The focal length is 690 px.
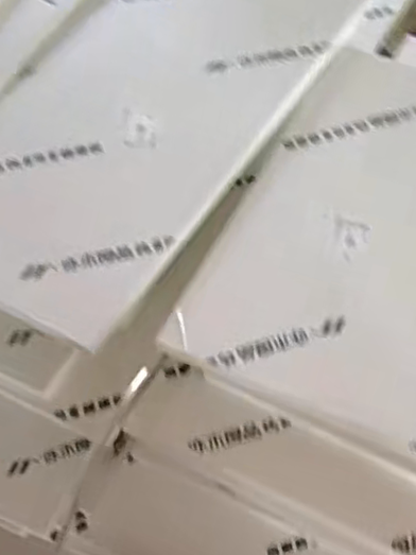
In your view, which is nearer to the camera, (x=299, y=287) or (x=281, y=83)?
(x=299, y=287)

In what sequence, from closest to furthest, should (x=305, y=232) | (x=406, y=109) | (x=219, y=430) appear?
(x=219, y=430) → (x=305, y=232) → (x=406, y=109)

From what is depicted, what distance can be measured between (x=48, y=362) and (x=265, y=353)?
24.9 cm

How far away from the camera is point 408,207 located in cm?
82.0

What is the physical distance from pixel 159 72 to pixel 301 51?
18.8 centimetres

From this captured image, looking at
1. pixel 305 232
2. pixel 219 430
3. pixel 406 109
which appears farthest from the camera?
pixel 406 109

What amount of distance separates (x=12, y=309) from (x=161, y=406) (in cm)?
19.0

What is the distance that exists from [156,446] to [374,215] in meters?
0.37

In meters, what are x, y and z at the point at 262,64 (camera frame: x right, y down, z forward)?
(0.076, -0.273, 0.953)

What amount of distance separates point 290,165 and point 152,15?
0.963 feet

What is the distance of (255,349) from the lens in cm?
73.2

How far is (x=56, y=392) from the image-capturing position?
0.78 metres

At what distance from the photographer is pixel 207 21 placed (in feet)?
3.27

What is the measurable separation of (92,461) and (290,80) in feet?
1.79

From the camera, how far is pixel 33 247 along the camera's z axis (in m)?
0.81

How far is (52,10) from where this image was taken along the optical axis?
1047 millimetres

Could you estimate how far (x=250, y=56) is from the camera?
959 mm

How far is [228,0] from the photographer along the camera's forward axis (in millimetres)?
1020

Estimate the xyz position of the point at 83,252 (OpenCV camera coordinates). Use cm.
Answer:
(-13.6, -2.4, 80.4)

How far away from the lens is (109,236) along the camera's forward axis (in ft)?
2.69

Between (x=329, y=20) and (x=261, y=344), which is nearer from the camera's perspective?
(x=261, y=344)

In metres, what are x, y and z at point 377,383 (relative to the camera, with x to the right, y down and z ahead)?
(0.175, 0.109, 0.690)

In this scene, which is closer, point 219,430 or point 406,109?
point 219,430
